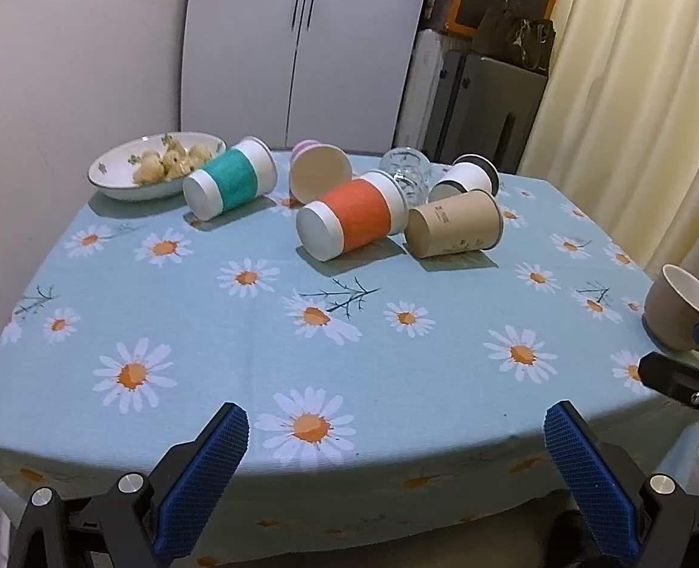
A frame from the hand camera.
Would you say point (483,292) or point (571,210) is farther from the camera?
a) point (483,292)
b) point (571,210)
b
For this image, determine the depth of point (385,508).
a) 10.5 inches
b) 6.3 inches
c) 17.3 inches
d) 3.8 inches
a
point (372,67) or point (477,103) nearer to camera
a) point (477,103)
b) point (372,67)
a
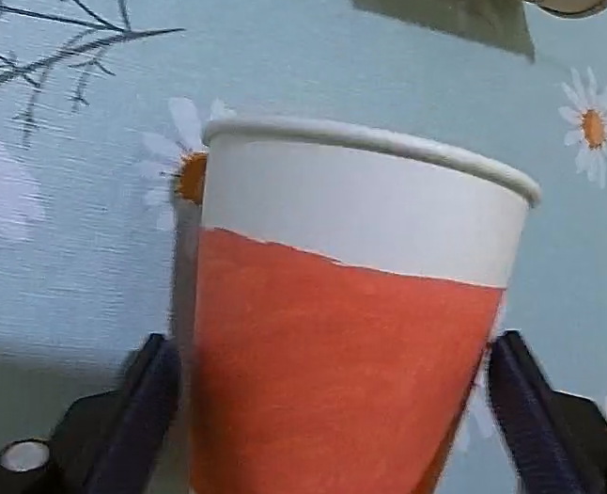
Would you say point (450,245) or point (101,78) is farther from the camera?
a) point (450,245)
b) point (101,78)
b
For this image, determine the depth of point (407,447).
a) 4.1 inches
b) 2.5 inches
a
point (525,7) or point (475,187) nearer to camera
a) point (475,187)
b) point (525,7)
a
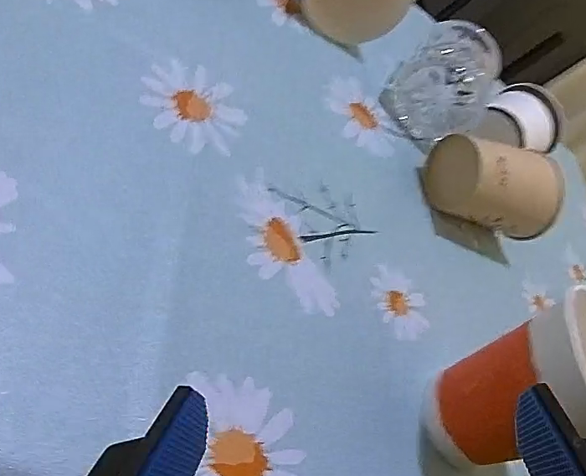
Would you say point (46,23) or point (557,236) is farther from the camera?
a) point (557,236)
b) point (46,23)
a
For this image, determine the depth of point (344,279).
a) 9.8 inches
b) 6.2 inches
a
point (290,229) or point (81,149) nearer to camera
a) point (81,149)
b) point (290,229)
a
